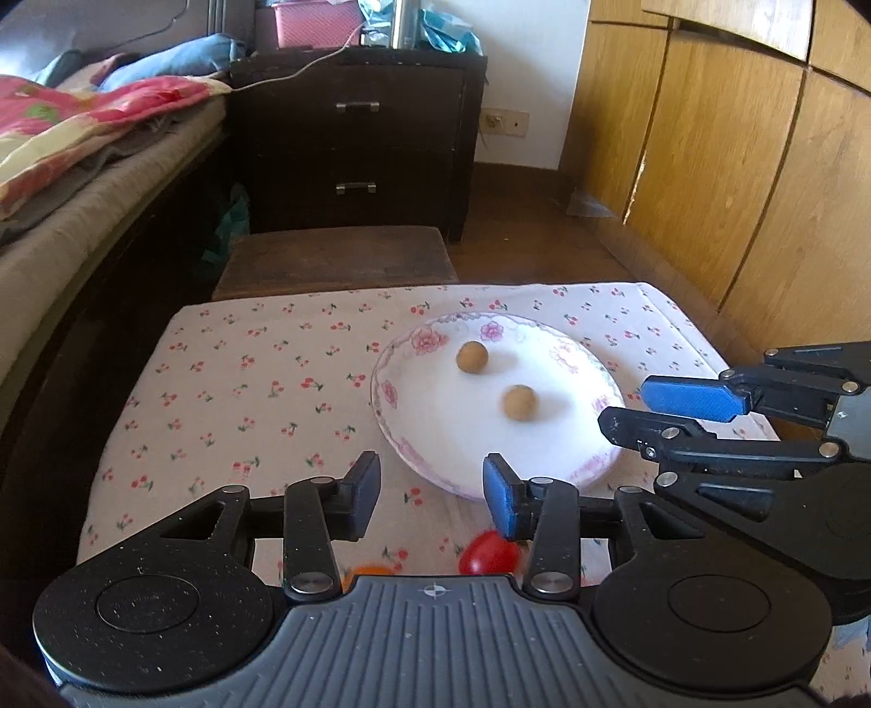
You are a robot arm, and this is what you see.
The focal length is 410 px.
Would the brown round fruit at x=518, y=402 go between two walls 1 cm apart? No
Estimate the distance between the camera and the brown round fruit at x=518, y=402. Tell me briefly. It's 29.2 cm away.
